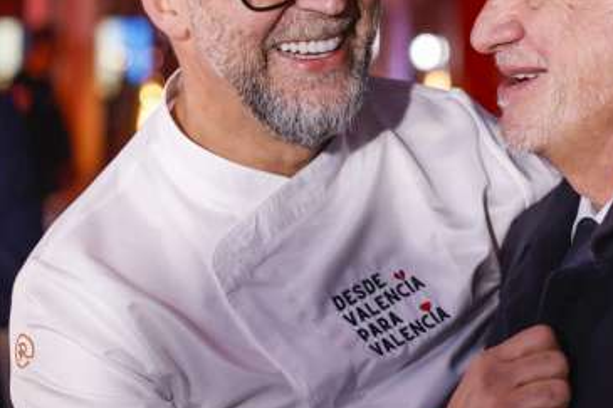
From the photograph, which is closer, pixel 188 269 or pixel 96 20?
pixel 188 269

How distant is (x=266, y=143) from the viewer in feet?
6.65

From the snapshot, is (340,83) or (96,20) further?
(96,20)

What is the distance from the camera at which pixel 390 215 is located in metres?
2.08

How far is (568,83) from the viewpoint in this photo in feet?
5.56

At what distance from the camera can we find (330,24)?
6.36 ft

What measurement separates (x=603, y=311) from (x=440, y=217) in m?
0.46

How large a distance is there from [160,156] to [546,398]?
0.69 m

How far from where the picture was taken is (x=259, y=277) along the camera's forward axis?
196 centimetres

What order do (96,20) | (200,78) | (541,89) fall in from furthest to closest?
1. (96,20)
2. (200,78)
3. (541,89)

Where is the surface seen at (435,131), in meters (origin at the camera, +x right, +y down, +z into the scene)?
(0.20, -0.11, 2.18)

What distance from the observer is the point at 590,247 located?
5.52 ft

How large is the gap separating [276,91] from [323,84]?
64 mm

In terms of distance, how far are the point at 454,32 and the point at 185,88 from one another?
1555 centimetres

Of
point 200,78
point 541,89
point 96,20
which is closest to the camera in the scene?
point 541,89

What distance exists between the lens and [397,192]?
6.90ft

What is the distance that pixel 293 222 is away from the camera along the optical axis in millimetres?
1990

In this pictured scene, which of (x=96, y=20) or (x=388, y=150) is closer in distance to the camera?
(x=388, y=150)

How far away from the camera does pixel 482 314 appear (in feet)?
6.80

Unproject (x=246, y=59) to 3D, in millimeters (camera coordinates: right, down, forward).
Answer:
(-83, -198, 1957)

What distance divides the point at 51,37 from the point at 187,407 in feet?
25.3

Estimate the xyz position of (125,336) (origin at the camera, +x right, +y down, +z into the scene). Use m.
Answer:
(-0.23, 0.17, 1.84)

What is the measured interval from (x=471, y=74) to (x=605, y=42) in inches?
535
